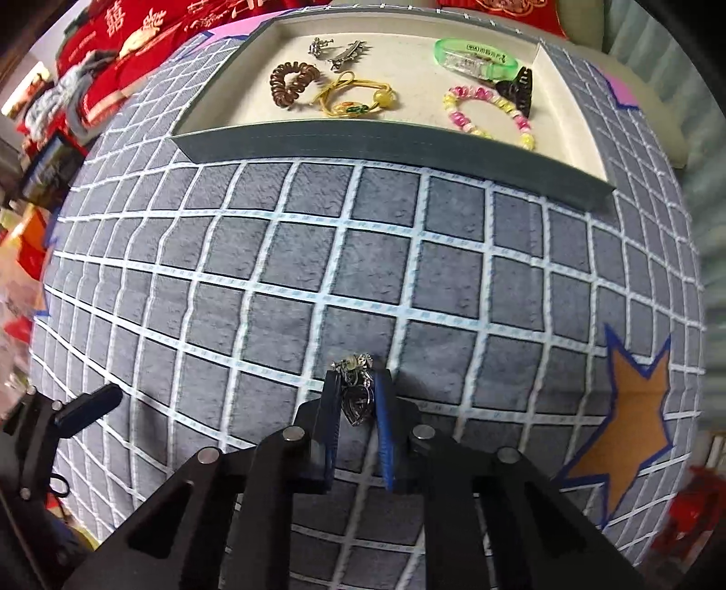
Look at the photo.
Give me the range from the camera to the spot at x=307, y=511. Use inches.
Roughly 4.3 inches.

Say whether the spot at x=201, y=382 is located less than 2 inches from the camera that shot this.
no

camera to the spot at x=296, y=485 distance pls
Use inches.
2.5 inches from the camera.

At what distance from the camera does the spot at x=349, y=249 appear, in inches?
I'd say 5.0 inches.

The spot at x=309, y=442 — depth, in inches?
Roughly 3.0 inches from the viewpoint.

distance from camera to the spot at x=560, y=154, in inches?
Somewhere near 5.0 inches.

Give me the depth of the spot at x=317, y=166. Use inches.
Looks like 5.5 inches.

